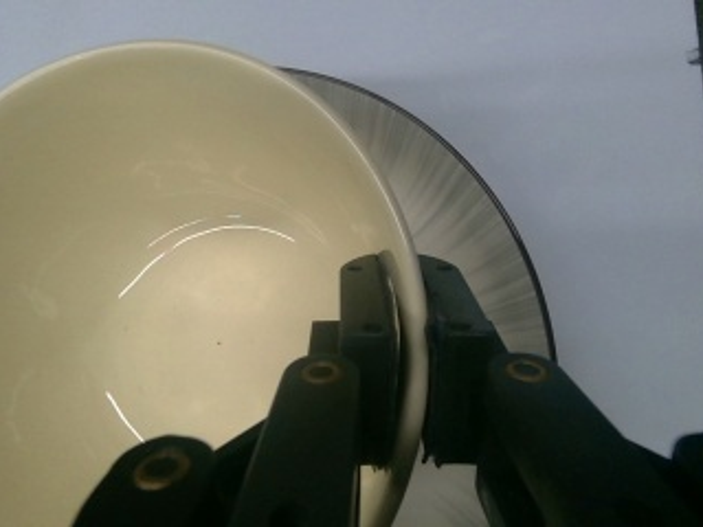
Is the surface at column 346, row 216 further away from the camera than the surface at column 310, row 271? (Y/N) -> N.
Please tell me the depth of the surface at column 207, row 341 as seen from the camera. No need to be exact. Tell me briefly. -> Around 0.14 metres.
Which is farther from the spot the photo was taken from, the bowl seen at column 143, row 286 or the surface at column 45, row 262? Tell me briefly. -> The bowl seen at column 143, row 286, by depth.
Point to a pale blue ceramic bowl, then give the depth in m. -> There isn't a pale blue ceramic bowl in this view.
